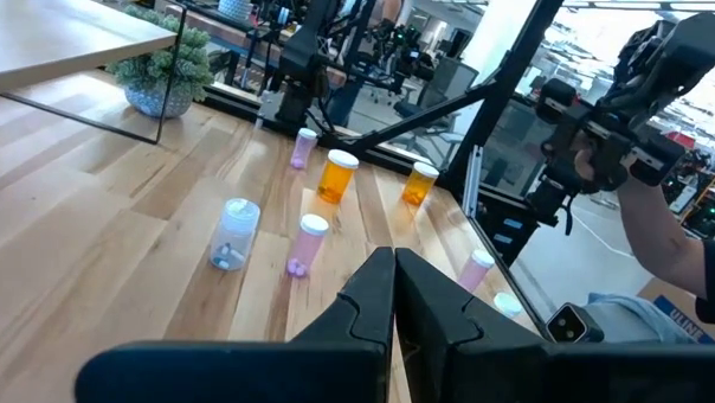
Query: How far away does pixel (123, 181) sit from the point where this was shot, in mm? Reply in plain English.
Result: Pixel (123, 181) is at a depth of 426 mm.
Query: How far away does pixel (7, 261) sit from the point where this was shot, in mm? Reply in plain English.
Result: Pixel (7, 261) is at a depth of 291 mm.
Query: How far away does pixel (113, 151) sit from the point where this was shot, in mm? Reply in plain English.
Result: Pixel (113, 151) is at a depth of 471 mm.
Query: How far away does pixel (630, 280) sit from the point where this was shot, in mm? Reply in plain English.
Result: Pixel (630, 280) is at a depth of 2906 mm.
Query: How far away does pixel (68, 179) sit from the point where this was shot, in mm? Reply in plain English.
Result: Pixel (68, 179) is at a depth of 393 mm.
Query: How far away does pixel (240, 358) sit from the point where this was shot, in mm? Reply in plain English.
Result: Pixel (240, 358) is at a depth of 34 mm.
